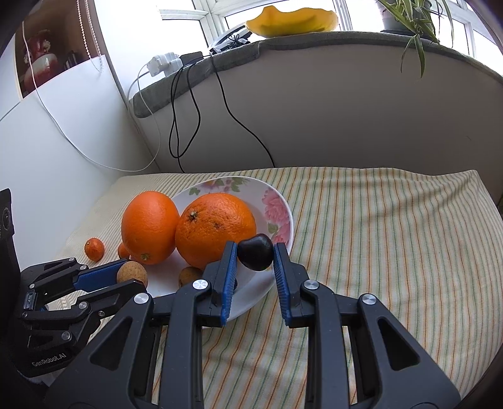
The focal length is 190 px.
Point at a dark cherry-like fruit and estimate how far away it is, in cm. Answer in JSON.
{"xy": [255, 253], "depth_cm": 11.3}
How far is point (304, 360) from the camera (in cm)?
9.7
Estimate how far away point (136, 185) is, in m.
0.390
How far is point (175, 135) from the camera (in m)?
0.460
